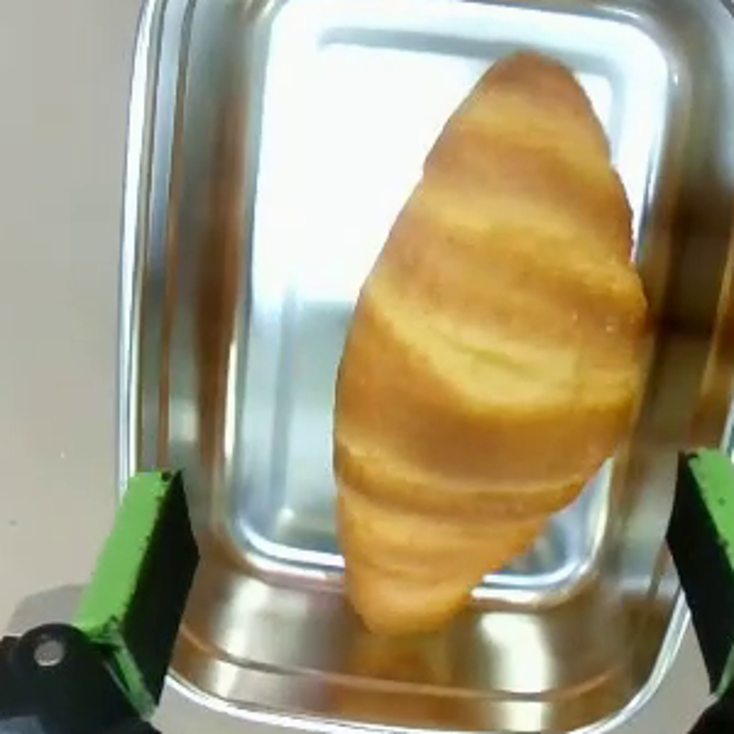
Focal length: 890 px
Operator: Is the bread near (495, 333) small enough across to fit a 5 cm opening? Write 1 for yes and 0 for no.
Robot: 0
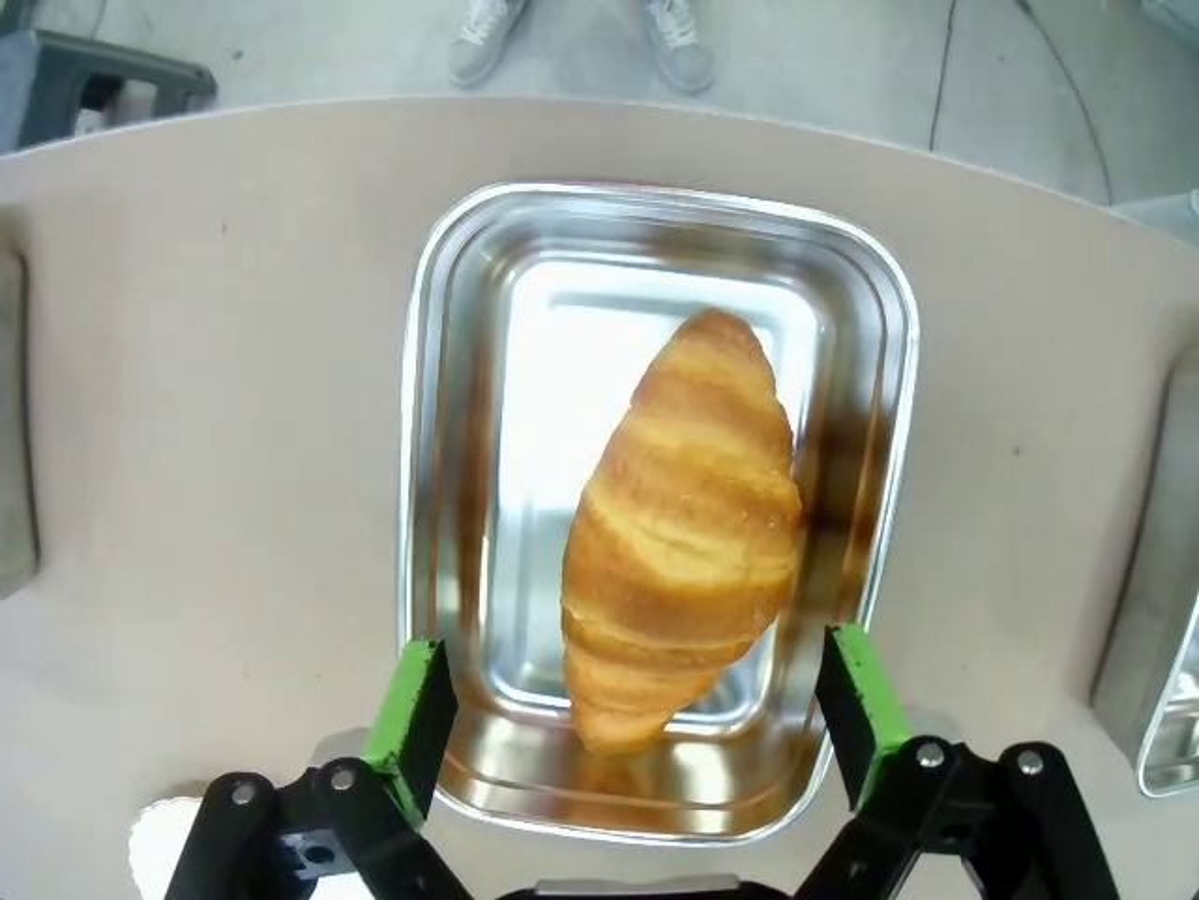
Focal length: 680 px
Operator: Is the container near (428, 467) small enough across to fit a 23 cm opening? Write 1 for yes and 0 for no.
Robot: 1
